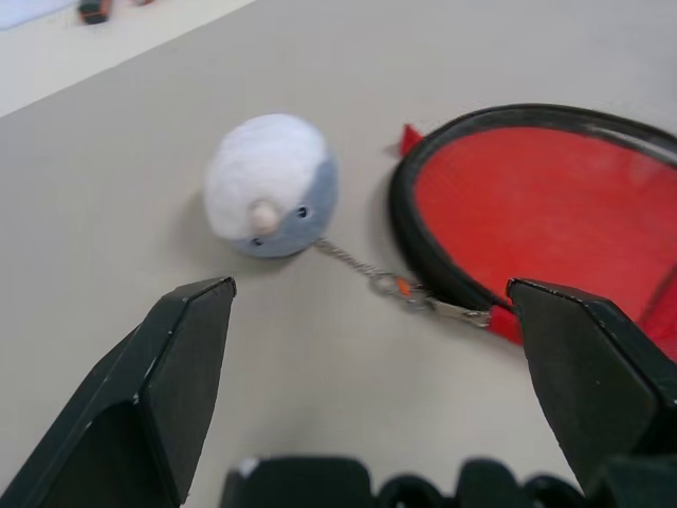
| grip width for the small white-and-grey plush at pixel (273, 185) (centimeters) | 6.9 |
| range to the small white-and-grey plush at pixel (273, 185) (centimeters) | 20.0 |
